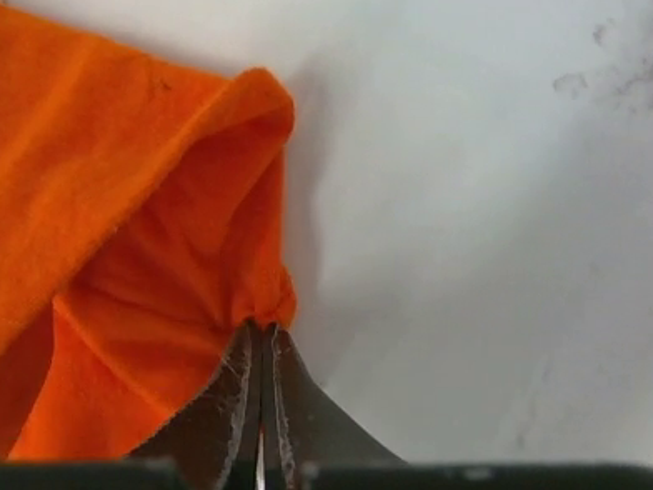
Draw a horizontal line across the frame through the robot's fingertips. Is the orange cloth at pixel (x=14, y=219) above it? Yes.
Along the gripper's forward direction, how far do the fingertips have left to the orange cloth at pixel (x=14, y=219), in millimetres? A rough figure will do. Roughly 17mm.
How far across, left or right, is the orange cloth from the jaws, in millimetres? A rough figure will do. Left by 54mm.
